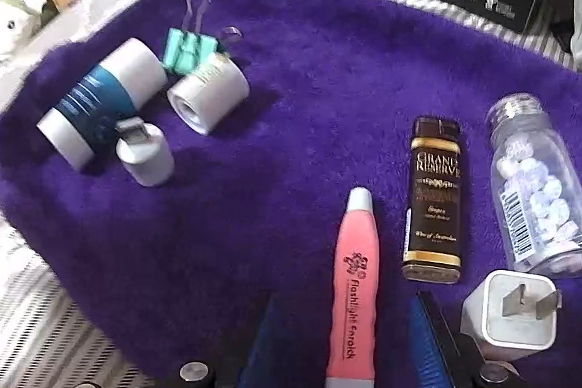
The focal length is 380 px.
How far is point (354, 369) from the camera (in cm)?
11.7
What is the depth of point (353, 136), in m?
0.180
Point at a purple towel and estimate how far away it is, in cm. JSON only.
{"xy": [312, 106], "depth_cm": 19.0}
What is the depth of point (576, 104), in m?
0.163
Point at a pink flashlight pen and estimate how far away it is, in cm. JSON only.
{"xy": [353, 303], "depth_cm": 12.8}
